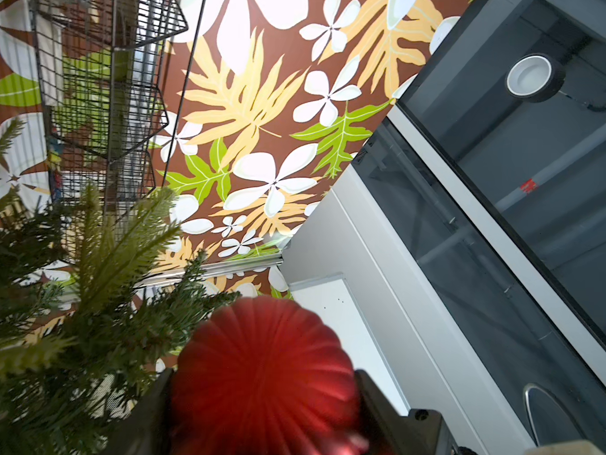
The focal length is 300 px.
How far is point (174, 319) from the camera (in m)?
0.20
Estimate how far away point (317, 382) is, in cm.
7.3
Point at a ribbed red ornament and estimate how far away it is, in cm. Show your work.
Location: (266, 400)
Endpoints: (171, 393), (358, 393)
Span in the image = 358 - 171 = 187 px
Actual span ≈ 4.7 cm
Depth = focal length * actual span / span in the image = 300 * 4.7 / 187 = 7.5 cm
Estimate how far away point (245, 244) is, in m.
0.95
